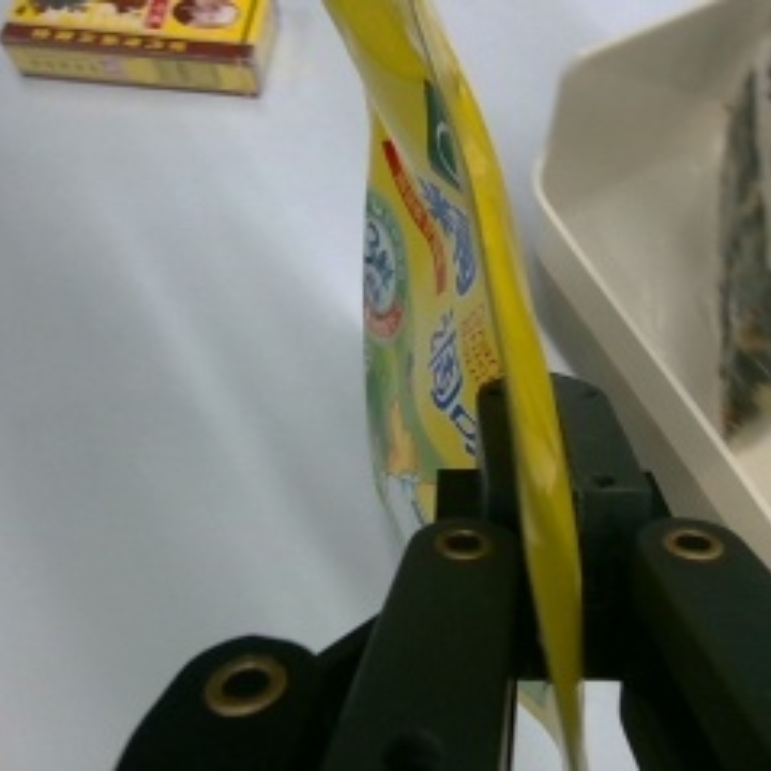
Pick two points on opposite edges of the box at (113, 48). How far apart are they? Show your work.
Physical span ~ 12.6 cm
Edges: (4, 48), (268, 48)
Span in the image = 268 - 4 = 264 px
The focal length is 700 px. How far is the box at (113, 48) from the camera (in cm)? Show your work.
Distance = focal length * physical span / span in the image = 700 * 12.6 / 264 = 33.4 cm
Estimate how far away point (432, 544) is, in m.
0.07
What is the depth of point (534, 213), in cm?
32.8
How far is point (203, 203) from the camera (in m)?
0.32
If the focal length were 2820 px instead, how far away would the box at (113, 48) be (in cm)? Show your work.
Distance = focal length * physical span / span in the image = 2820 * 12.6 / 264 = 134.6 cm
